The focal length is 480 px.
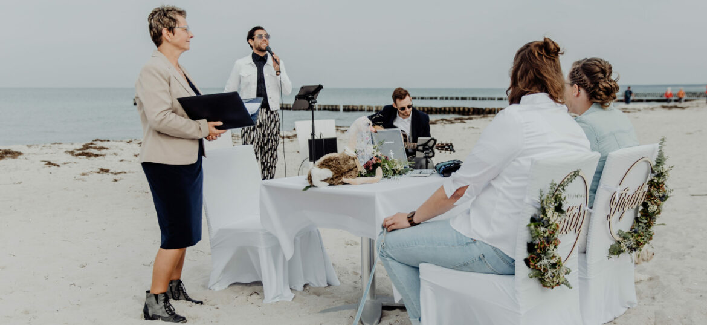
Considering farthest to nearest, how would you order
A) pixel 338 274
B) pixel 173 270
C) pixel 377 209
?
pixel 338 274 → pixel 173 270 → pixel 377 209

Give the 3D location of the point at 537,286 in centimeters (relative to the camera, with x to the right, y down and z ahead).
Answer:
(73, 49, 189)

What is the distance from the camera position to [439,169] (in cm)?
297

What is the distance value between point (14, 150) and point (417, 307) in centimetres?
1211

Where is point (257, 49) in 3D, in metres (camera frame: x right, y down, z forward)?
(-1.12, -1.31, 5.54)

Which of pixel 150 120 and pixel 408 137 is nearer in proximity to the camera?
pixel 150 120

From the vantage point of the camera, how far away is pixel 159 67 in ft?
8.56

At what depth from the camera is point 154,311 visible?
9.33 feet

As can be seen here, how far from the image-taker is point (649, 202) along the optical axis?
103 inches

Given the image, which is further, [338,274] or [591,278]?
[338,274]

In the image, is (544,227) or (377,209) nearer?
(544,227)

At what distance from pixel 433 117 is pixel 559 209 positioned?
31.2m

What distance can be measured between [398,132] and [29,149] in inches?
464

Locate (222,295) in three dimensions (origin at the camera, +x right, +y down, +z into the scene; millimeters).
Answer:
(-909, 919, 3305)

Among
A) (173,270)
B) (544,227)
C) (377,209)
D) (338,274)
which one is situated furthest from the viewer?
(338,274)

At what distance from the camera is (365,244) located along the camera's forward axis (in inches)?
113

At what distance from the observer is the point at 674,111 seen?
26000mm

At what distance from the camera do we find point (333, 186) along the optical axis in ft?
8.55

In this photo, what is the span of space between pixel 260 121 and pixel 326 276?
2.74 metres

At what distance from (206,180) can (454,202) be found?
1.88 m

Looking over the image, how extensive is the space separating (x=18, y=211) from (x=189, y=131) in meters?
4.36

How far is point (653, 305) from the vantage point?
295cm

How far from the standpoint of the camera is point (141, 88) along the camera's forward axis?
2590 mm
